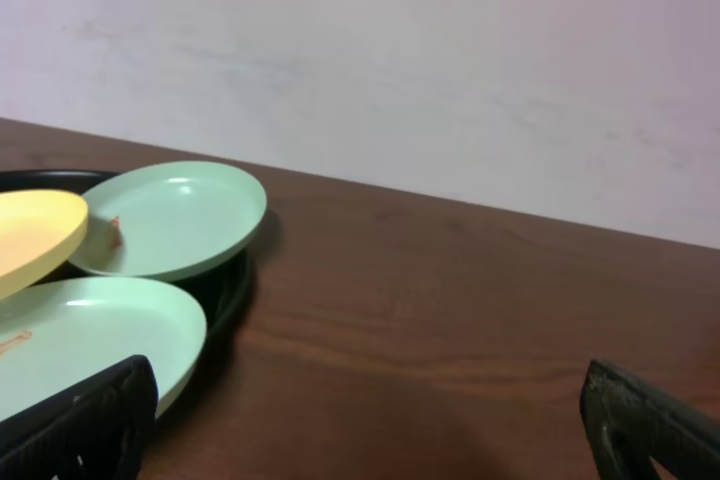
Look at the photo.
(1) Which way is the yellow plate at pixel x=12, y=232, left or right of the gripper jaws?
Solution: left
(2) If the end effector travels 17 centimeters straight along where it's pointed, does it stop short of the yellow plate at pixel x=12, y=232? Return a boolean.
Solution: true
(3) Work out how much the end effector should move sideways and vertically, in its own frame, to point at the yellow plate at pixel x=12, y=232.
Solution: 30.0 centimeters to the left and 7.6 centimeters down
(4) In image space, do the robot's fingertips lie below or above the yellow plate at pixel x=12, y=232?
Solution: below
